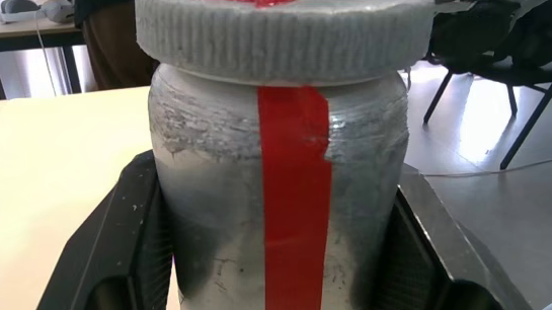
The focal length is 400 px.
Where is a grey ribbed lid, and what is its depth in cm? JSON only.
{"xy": [348, 28], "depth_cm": 5.4}
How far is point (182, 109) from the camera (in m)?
0.062
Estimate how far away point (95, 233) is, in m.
0.064
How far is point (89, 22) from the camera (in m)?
0.960
